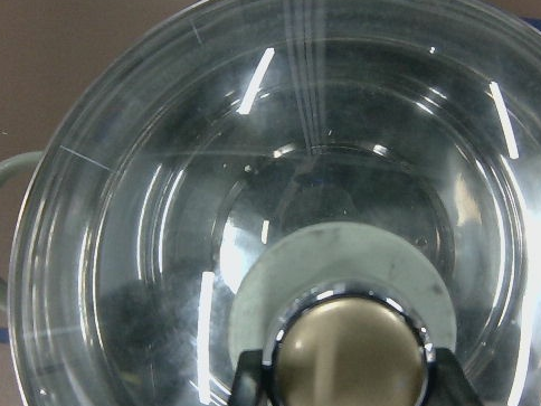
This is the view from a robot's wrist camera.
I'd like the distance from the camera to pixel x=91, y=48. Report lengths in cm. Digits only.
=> 32.7
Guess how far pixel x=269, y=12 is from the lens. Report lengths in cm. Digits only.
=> 18.2
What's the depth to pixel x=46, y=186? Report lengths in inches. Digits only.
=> 7.5
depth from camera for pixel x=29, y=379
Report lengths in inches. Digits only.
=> 7.5
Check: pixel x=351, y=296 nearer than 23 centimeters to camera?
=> yes
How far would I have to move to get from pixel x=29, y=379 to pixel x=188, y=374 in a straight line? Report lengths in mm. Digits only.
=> 62
